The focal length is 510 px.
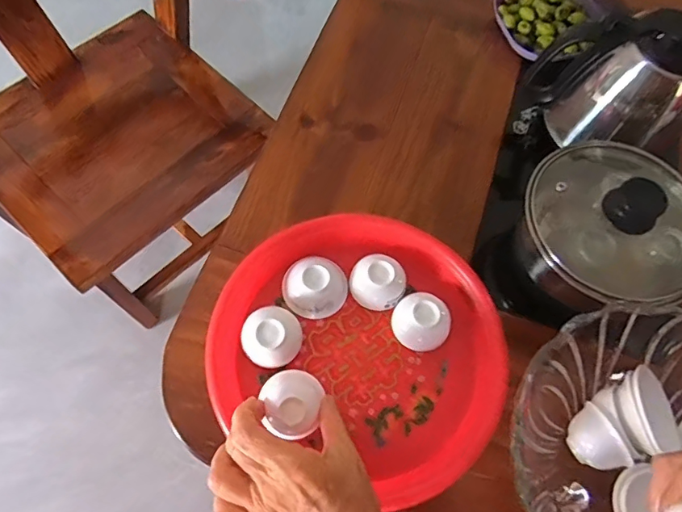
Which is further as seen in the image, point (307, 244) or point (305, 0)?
point (305, 0)

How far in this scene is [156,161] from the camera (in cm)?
94.7

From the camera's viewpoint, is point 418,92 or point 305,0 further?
point 305,0

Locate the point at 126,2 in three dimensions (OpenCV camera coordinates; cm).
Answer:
(-69.4, -82.0, 165.0)

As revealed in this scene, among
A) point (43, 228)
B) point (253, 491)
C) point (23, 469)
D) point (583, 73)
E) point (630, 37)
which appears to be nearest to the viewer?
point (253, 491)

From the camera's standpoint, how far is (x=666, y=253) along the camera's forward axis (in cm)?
43.6

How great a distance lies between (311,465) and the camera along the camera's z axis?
1.080ft

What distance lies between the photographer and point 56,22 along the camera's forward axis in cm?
163.0

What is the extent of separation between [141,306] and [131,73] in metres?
0.47

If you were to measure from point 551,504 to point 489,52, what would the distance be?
49.3 centimetres

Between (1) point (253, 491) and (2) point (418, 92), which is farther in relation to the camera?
(2) point (418, 92)

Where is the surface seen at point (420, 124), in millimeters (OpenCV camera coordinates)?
(89, -148, 576)

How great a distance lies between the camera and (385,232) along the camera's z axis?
0.50 meters

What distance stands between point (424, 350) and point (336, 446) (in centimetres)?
14.2

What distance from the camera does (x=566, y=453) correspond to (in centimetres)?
41.2

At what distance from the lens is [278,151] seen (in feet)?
1.80

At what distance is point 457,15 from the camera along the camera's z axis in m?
0.65

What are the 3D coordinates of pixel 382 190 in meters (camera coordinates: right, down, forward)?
(0.045, -0.071, 0.558)

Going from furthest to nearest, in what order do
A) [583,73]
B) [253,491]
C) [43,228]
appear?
1. [43,228]
2. [583,73]
3. [253,491]

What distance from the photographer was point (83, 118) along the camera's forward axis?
0.97 meters

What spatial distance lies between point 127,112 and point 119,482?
75.1cm

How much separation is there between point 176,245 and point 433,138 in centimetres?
87.8

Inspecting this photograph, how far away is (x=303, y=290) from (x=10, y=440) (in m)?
0.99
